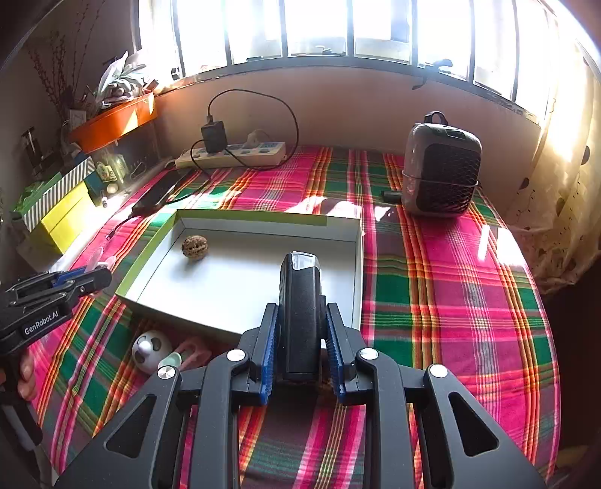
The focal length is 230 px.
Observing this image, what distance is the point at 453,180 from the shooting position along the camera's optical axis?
244 mm

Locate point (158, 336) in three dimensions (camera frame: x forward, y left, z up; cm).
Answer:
(17.3, 12.8, -7.7)

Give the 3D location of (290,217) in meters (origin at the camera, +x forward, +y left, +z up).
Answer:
(0.260, 0.010, 0.039)

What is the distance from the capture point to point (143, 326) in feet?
0.655

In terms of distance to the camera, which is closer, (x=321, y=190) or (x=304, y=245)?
(x=304, y=245)

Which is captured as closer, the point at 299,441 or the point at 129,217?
the point at 299,441

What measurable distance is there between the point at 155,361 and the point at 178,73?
656 millimetres

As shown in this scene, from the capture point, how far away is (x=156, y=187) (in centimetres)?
40.0

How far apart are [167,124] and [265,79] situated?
0.319 metres

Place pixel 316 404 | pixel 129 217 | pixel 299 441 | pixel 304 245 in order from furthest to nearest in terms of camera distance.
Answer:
pixel 129 217, pixel 304 245, pixel 316 404, pixel 299 441

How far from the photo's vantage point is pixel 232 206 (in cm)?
33.6

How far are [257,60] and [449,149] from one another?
43.9cm

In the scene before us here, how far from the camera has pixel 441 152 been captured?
22.6 cm

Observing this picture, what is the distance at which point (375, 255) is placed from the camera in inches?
10.03

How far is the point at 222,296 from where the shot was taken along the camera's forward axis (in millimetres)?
225

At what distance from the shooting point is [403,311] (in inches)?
7.96

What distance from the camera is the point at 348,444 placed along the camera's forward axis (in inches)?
4.90

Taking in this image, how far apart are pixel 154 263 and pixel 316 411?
0.244 meters

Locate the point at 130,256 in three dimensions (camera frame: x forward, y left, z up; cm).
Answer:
(27.7, 24.8, -0.6)

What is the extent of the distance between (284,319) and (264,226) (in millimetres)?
189

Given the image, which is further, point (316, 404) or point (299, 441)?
point (316, 404)

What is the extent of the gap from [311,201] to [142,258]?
241 mm

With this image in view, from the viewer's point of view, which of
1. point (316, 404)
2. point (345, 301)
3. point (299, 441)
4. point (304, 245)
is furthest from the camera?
point (304, 245)
